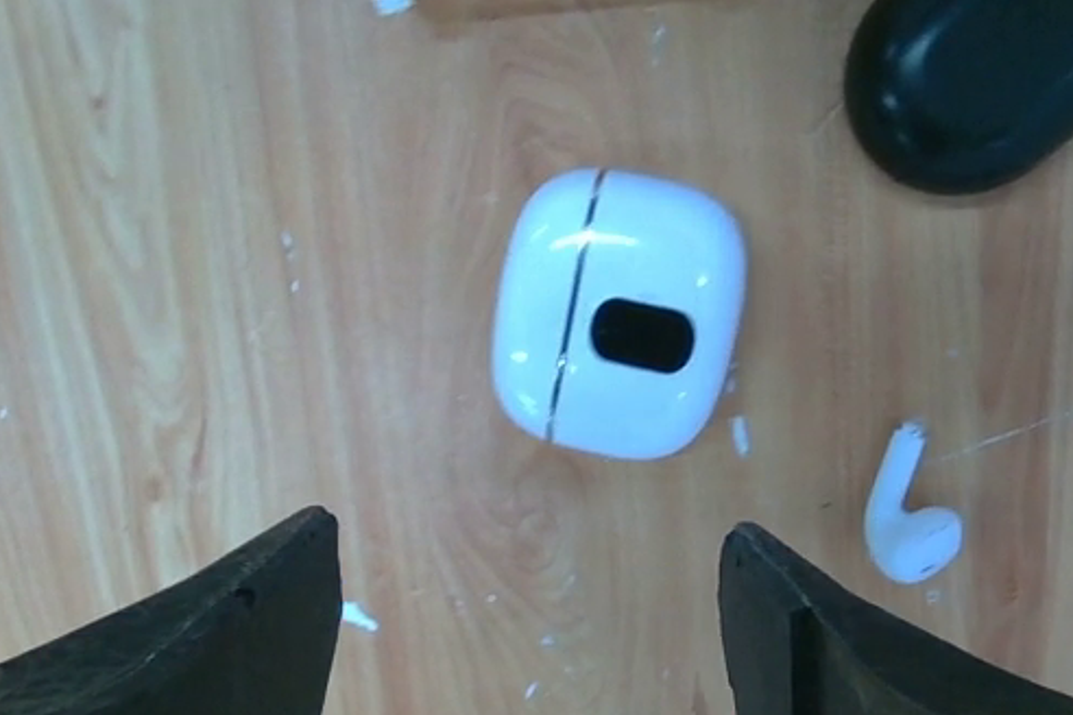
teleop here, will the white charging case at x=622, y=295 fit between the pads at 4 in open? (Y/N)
Y.
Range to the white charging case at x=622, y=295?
6.6 in.
